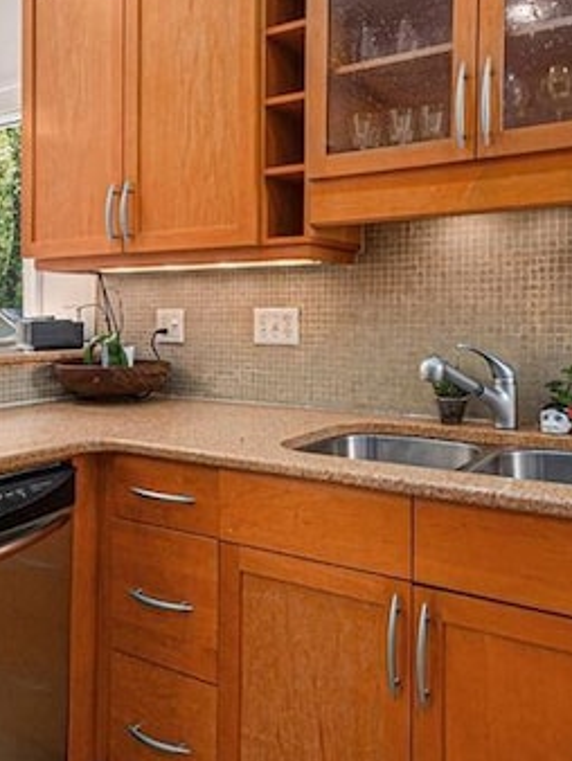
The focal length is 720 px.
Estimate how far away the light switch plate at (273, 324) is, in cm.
218.8
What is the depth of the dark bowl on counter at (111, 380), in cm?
221.5
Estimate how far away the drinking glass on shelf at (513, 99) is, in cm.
153.0
